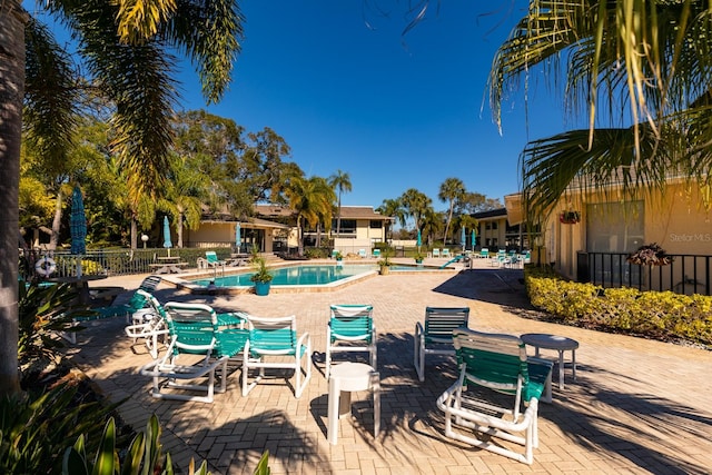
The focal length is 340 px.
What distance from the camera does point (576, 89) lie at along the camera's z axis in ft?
7.29

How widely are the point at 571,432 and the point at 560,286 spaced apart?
5466 millimetres

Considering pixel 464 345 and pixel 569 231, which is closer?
pixel 464 345

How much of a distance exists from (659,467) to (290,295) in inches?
421

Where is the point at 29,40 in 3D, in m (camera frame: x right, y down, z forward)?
(-4.84, -2.92, 5.03)

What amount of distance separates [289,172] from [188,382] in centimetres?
3370

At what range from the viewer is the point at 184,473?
280 centimetres

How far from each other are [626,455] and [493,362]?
1.34m

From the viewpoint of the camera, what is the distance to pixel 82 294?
7.88 m

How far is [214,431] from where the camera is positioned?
11.3 ft

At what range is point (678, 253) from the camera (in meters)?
8.41

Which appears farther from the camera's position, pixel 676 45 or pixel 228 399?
pixel 228 399

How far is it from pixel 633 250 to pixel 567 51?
9583 millimetres

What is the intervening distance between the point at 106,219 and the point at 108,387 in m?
25.4

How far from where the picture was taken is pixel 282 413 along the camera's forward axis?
3844 mm

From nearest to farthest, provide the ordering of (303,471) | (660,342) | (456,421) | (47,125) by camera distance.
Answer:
(303,471), (456,421), (47,125), (660,342)

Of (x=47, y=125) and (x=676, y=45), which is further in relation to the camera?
(x=47, y=125)

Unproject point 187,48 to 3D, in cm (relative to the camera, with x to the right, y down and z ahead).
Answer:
(-306, -343, 616)

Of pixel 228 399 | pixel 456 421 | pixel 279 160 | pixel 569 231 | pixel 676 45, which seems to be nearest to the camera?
pixel 676 45

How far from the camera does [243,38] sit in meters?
6.35

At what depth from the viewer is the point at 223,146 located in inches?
1491

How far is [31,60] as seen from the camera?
513 centimetres

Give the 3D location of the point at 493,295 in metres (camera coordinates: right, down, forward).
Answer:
(5.01, 2.11, 12.38)
